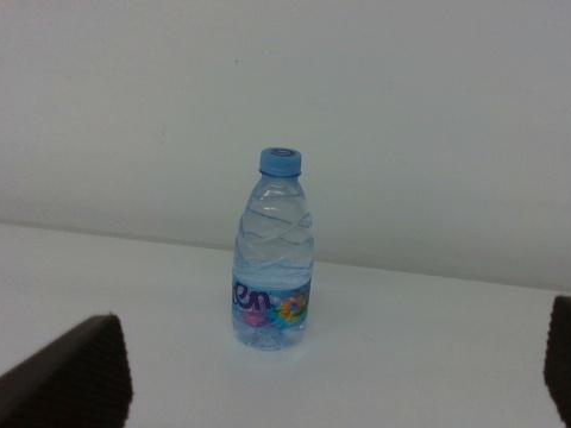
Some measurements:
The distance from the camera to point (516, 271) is 648 millimeters.
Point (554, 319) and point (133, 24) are 571 millimeters apart.
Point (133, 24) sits 590 millimeters from the camera.
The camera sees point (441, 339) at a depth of 487 millimeters.
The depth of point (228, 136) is 624 millimeters.
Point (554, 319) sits 115 millimeters from the camera.
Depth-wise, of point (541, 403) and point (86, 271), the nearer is point (541, 403).
